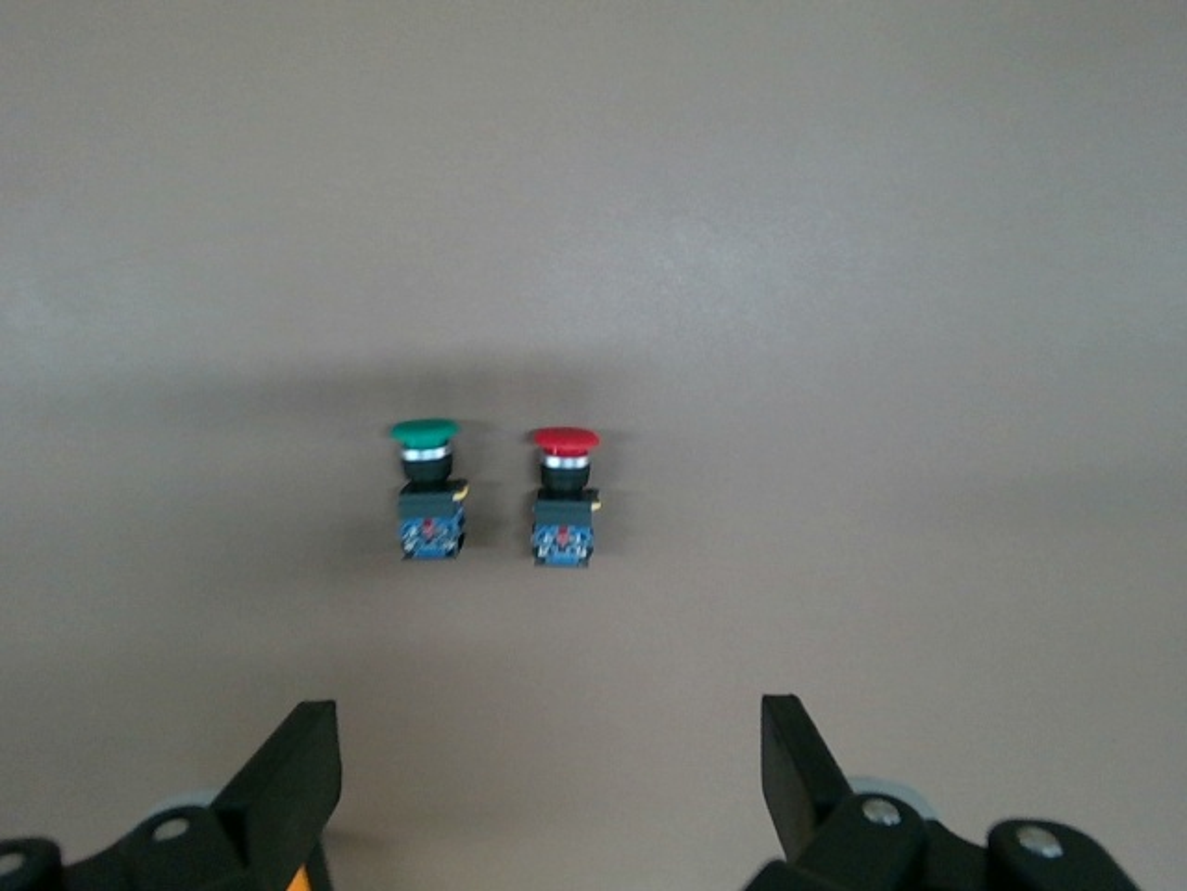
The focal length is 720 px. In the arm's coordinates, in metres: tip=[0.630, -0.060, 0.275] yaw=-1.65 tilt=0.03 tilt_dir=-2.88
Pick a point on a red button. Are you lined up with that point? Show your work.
Red button: pixel (566, 490)
Where the gripper would land: (569, 487)
Offset right in the picture ≈ -0.003 m
Offset up in the picture ≈ -0.003 m
Picture right, in the arm's axes = (cos(yaw), sin(yaw)) = (cos(-1.65), sin(-1.65)) = (-0.079, -0.997)
Picture up, in the arm's axes = (-sin(yaw), cos(yaw)) = (0.997, -0.079)
Move = offset right × picture right + offset up × picture up = -0.003 × (-0.079, -0.997) + (-0.003) × (0.997, -0.079) = (-0.003, 0.003) m
New position = tip + move = (0.630, -0.060) + (-0.003, 0.003) = (0.627, -0.057) m
Distance to move = √((-0.003)² + 0.003²) = 0.004 m
Lined up (within 0.02 m)? 0.004 < 0.02, so yes
